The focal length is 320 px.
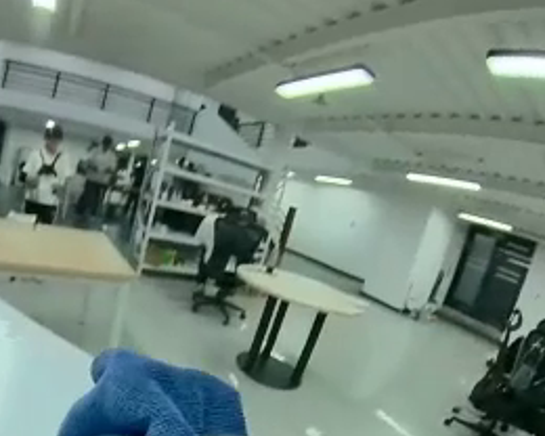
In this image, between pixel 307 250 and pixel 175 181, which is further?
pixel 307 250

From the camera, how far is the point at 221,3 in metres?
2.465

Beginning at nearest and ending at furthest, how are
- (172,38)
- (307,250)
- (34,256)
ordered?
(34,256)
(172,38)
(307,250)

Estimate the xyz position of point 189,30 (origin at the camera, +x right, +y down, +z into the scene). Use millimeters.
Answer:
(-736, -1936, 3007)

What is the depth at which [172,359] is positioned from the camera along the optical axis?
199.6 cm

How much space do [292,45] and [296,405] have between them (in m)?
2.981

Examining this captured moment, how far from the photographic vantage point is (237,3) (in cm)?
244.4

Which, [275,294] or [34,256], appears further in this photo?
[275,294]

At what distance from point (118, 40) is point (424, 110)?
355.8cm

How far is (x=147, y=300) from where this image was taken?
2891 millimetres

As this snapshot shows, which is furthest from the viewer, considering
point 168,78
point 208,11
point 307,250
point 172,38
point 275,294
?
point 307,250

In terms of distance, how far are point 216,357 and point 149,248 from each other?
1964mm

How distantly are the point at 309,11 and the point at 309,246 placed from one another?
4610 millimetres

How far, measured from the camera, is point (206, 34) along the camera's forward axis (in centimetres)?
304.8

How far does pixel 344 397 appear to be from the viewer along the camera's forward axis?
223.9cm

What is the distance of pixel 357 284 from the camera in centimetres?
617.6

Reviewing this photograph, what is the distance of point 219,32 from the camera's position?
2.978 meters

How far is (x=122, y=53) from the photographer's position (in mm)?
3494

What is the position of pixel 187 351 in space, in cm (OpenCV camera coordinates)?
(-62.0, 101.3, 219.2)

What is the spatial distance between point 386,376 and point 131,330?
8.005ft

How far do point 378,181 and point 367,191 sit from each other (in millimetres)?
266

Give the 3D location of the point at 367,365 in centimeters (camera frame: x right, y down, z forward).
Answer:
(100.1, 140.6, 295.3)
